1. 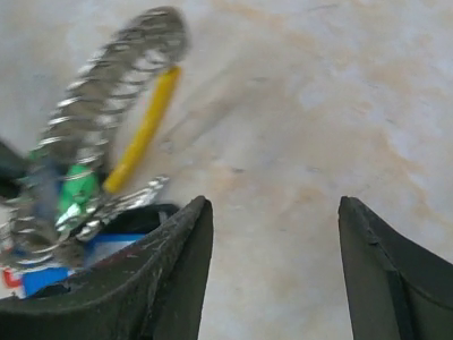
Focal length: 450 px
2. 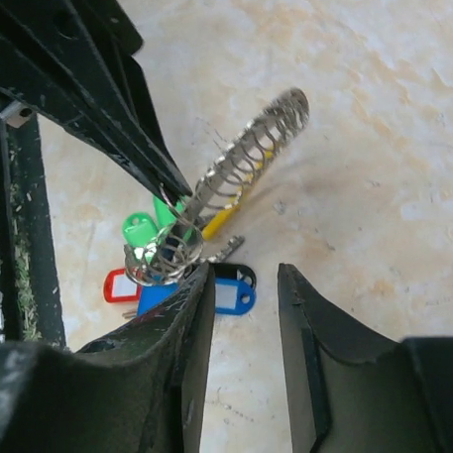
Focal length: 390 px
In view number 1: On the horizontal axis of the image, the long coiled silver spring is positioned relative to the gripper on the left.
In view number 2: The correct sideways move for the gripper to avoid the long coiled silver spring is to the right.
